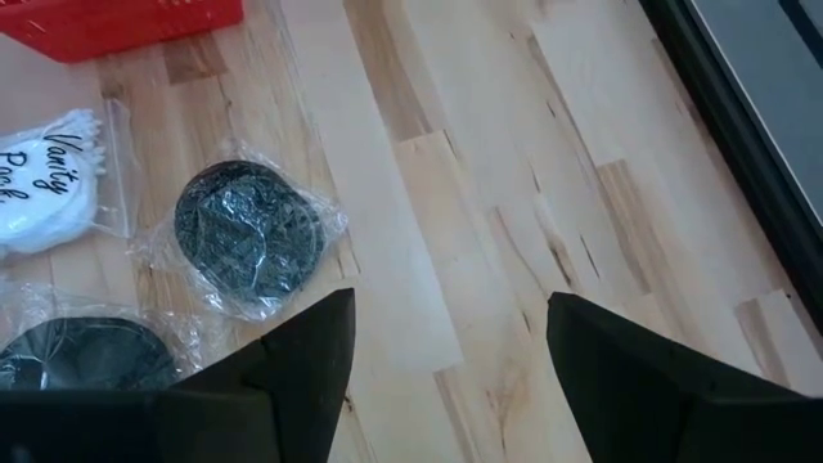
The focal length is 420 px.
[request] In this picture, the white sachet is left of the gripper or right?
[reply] Left.
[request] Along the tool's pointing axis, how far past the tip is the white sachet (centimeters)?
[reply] 13.2 cm.
